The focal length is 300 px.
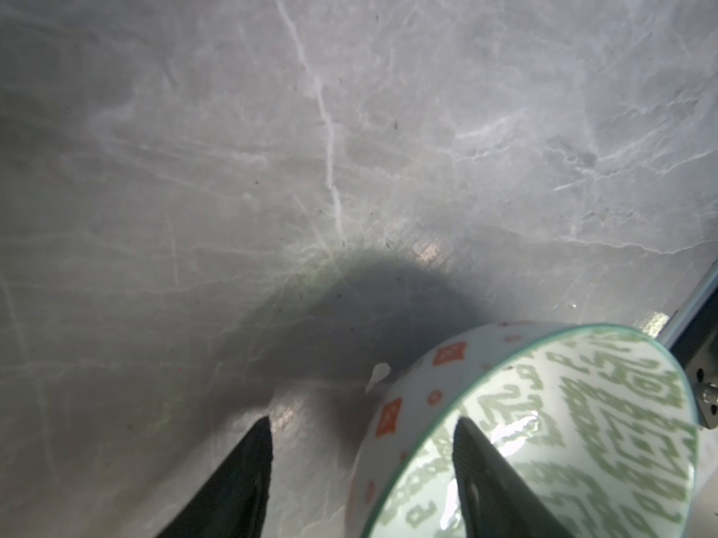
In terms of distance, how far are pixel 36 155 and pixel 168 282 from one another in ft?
0.142

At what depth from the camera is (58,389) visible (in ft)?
0.297

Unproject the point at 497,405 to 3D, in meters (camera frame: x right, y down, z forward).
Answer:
(0.059, 0.054, 0.128)

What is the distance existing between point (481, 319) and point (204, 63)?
13.3 cm

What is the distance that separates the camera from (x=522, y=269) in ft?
0.444

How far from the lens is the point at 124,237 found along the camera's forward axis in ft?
0.291

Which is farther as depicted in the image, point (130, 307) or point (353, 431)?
point (353, 431)

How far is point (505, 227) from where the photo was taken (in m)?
0.129

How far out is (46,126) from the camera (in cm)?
7.9

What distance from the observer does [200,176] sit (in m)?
0.092

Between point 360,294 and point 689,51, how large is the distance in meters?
0.199

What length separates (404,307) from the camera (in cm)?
12.1

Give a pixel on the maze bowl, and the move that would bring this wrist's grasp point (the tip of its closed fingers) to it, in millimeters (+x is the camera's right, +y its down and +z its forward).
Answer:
[620, 410], offset (94, -1, 13)

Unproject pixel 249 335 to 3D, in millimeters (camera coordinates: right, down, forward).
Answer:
(-37, 21, 104)

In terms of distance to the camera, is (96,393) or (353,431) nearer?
(96,393)

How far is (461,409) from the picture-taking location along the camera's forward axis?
0.412 ft

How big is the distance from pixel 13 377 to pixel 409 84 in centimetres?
14.7

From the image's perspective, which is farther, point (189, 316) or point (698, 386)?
point (698, 386)
